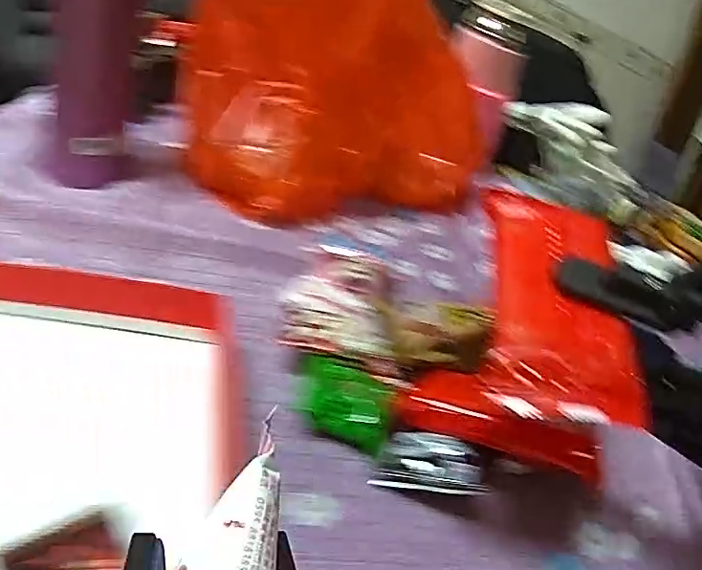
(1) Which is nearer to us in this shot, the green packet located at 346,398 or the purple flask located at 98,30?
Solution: The green packet
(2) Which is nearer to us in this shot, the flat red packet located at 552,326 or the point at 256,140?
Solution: The flat red packet located at 552,326
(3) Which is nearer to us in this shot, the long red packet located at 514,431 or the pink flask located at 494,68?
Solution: The long red packet
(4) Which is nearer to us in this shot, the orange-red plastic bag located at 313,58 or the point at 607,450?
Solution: The point at 607,450
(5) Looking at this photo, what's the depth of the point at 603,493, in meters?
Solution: Roughly 0.297 meters
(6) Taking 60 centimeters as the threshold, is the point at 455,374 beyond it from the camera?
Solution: No
